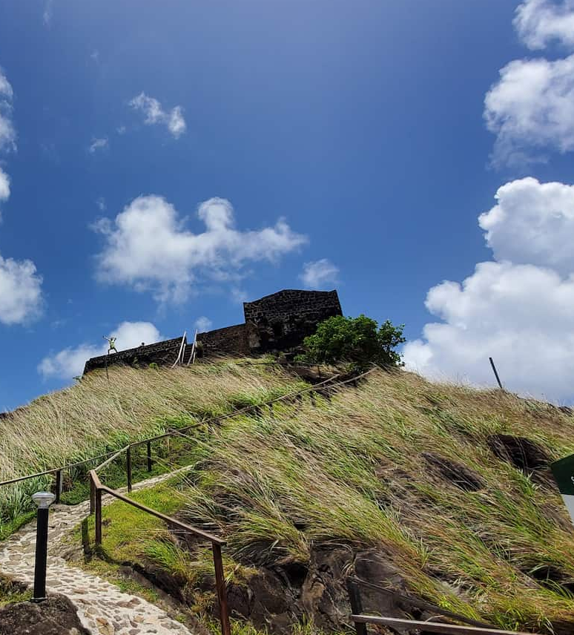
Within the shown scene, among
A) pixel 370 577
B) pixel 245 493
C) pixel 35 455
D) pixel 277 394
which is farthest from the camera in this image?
pixel 277 394

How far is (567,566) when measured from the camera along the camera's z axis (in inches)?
165

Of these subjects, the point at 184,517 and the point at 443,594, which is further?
the point at 184,517

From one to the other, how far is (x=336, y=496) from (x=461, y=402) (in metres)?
3.72

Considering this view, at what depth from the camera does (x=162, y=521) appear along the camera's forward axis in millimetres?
6119

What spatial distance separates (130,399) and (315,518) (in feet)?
28.9

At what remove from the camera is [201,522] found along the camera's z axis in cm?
590

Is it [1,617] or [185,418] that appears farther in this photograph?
[185,418]

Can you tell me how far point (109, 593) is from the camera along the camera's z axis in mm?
4586

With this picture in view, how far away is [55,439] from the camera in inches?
412

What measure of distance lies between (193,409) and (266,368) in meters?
3.07

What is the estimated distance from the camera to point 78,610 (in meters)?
4.01

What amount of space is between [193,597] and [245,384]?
25.9 feet

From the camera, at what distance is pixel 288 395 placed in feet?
33.1

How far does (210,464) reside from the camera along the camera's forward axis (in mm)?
7356

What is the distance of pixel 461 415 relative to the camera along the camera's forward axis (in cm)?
755

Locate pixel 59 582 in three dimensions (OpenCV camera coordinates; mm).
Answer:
(-2248, 2640, 4710)

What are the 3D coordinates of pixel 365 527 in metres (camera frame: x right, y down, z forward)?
(0.82, 2.22, 5.01)

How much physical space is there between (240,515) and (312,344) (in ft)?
32.1

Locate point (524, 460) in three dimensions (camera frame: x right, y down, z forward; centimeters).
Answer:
(309, 188, 625)

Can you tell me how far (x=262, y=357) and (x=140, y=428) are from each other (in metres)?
7.08

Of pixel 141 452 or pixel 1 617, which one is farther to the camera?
pixel 141 452

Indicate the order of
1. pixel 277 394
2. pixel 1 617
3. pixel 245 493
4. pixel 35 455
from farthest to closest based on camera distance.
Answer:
pixel 277 394 → pixel 35 455 → pixel 245 493 → pixel 1 617
